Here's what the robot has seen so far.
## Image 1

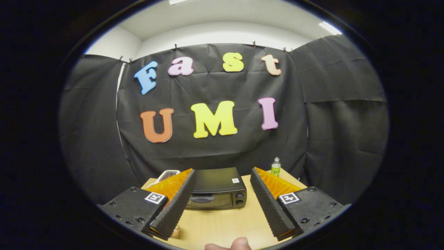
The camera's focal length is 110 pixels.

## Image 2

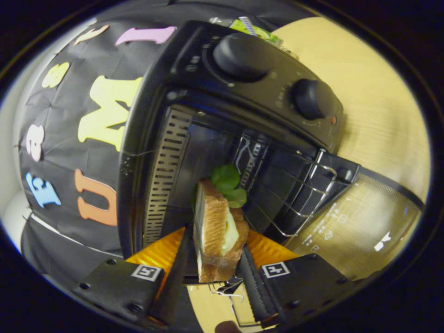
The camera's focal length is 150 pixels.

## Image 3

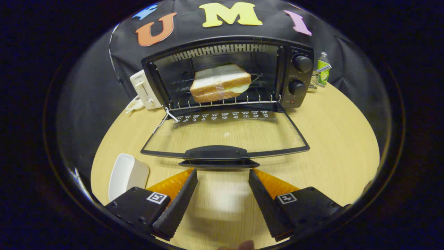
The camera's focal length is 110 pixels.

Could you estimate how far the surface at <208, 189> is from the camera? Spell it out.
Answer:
Fourteen centimetres.
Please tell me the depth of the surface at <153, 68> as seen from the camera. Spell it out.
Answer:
Sixteen centimetres.
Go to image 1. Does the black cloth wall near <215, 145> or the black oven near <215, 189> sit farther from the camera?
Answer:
The black cloth wall.
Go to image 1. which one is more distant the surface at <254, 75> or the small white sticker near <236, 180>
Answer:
The surface at <254, 75>.
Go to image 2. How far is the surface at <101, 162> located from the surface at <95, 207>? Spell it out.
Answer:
Twenty-seven centimetres.
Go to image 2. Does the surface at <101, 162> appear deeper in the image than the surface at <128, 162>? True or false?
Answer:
True.
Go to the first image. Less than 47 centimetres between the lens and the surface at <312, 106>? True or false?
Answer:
False.
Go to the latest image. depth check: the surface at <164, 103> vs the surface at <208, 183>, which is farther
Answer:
The surface at <164, 103>.
